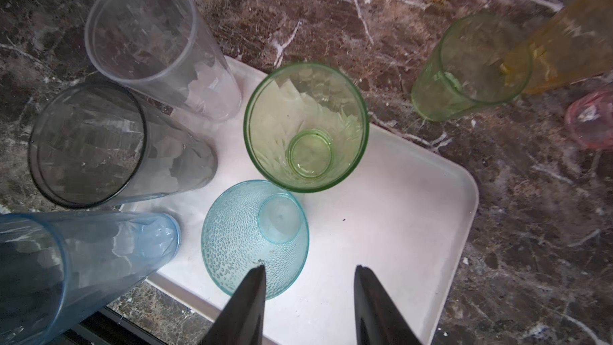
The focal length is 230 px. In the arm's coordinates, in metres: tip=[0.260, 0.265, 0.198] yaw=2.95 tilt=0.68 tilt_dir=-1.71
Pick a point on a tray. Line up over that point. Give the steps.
Tray: pixel (390, 222)
Going straight down, the gripper lands at: (315, 228)
Offset right in the picture: about 0.090 m
Offset up in the picture: about 0.008 m
Picture right, in the arm's axes = (cos(yaw), sin(yaw)) = (cos(2.95), sin(2.95)) = (-0.982, 0.190)
Picture up, in the arm's axes = (-sin(yaw), cos(yaw)) = (-0.190, -0.982)
Move = offset right * picture right + offset up * picture up = 0.090 * (-0.982, 0.190) + 0.008 * (-0.190, -0.982) = (-0.090, 0.009) m
New position = tip + move = (0.260, 0.265) + (-0.090, 0.009) = (0.170, 0.274) m
Length of the move = sqrt((-0.090)^2 + 0.009^2) = 0.090 m
Already lined up (within 0.02 m)? 0.090 >= 0.02, so no
